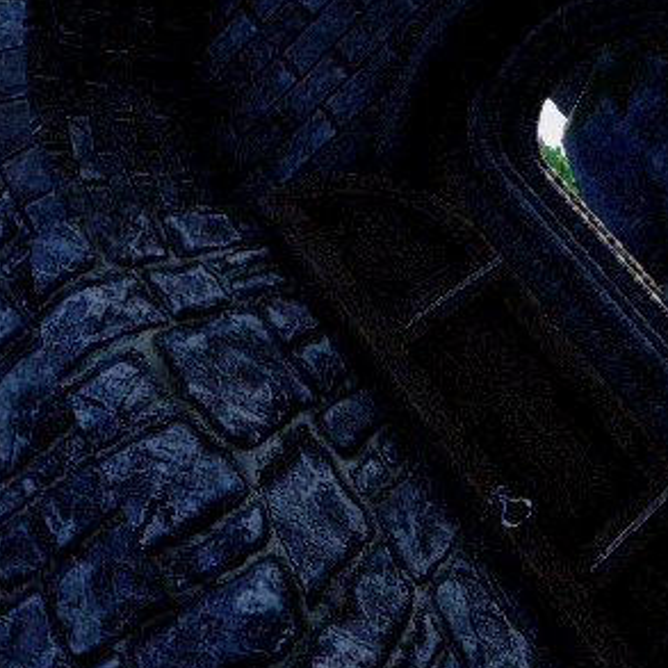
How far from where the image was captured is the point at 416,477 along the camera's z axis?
390cm

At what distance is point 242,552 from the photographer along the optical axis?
107 inches

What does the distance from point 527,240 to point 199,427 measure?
348 centimetres

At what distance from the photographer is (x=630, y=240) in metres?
16.3

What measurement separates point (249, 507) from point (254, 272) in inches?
54.5

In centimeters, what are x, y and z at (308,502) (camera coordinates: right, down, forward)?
(-13, 65, 312)

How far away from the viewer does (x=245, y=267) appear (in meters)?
3.78

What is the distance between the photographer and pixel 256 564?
2731mm

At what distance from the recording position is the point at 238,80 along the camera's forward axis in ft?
12.8

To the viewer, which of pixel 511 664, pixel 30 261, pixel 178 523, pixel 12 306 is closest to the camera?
pixel 178 523

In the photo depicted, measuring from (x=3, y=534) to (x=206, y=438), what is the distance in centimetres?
140

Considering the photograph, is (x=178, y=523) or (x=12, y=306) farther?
(x=12, y=306)

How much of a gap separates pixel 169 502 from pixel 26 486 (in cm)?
105

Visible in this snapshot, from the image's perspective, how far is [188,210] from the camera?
367cm

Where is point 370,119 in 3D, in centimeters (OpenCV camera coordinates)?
(18, -111, 368)

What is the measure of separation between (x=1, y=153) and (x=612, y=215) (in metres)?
15.5

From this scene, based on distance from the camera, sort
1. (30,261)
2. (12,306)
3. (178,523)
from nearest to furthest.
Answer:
(178,523) < (30,261) < (12,306)

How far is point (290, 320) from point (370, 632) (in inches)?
58.1

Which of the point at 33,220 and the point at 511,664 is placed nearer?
the point at 33,220

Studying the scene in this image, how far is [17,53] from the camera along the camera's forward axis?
2799 mm

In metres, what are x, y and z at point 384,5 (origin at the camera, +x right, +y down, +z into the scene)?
(0.25, -1.65, 3.52)

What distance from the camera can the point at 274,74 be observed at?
3823 millimetres
